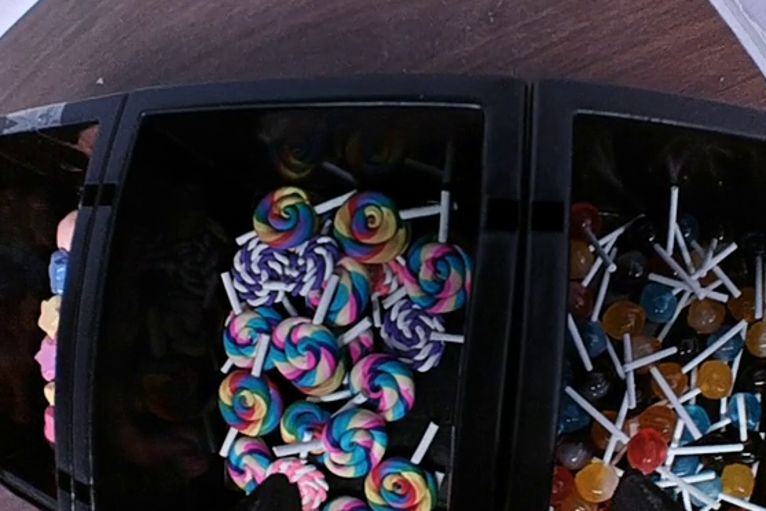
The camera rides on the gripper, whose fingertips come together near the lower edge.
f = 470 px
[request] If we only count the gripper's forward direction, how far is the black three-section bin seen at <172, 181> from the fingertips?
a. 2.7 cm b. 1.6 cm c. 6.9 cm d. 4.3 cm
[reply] c
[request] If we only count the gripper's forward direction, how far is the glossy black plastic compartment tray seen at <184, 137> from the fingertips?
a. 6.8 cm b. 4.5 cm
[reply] a
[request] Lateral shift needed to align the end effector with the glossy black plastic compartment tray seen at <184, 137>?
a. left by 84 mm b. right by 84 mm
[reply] a
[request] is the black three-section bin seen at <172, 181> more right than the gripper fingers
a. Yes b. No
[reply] b
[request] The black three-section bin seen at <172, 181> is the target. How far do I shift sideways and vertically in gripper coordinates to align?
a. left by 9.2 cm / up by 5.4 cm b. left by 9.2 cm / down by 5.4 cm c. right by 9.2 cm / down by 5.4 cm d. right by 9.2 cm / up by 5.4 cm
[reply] a
